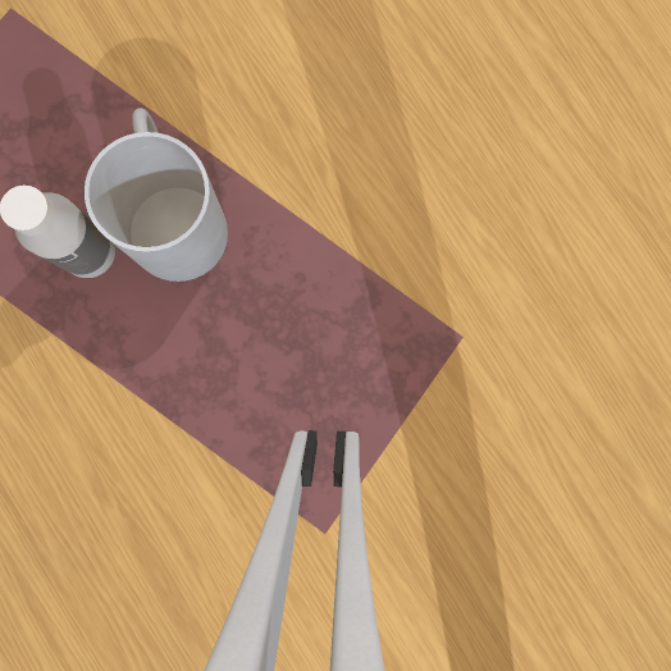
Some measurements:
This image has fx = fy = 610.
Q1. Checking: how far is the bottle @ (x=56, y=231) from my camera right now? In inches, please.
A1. About 16.5 in.

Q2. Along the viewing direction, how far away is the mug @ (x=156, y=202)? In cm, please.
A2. About 52.1 cm.

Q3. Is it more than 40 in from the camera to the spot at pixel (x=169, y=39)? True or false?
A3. False.

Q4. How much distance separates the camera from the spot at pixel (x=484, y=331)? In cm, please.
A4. About 53.1 cm.

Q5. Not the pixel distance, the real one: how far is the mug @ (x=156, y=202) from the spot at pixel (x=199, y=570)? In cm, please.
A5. About 30.8 cm.

